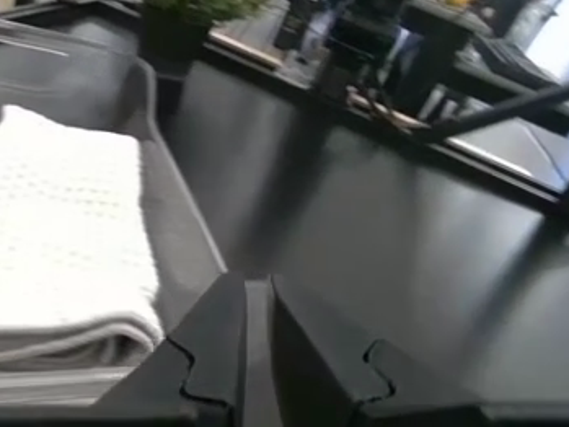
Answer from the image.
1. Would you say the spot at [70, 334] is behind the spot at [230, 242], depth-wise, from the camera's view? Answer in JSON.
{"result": false}
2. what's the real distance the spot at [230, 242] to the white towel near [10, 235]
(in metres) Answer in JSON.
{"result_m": 0.198}
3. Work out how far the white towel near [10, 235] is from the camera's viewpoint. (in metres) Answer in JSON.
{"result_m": 0.212}
